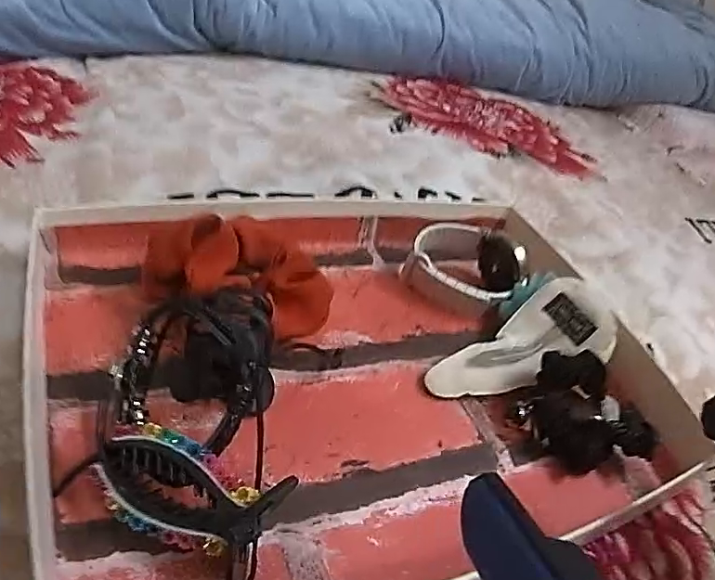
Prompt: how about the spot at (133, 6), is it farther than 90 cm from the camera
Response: no

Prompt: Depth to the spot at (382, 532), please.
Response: 21.8 cm

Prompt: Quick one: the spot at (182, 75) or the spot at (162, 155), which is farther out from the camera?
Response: the spot at (182, 75)

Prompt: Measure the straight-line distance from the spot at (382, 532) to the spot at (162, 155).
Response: 33.0 cm

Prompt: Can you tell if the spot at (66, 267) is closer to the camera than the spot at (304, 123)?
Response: yes

